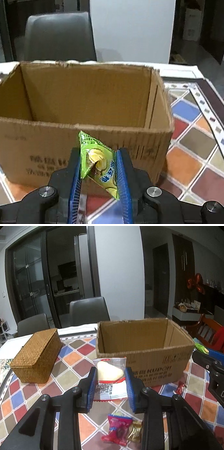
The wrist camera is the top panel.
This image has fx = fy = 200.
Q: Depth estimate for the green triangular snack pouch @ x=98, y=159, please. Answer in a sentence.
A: Relative to the camera, the green triangular snack pouch @ x=98, y=159 sits at a depth of 0.106 metres.
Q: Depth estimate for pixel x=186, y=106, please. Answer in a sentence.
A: Relative to the camera, pixel x=186, y=106 sits at a depth of 0.481 metres.
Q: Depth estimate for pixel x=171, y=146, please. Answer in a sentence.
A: Relative to the camera, pixel x=171, y=146 sits at a depth of 0.376 metres.
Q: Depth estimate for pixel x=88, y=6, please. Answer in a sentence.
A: Relative to the camera, pixel x=88, y=6 sits at a depth of 1.225 metres.
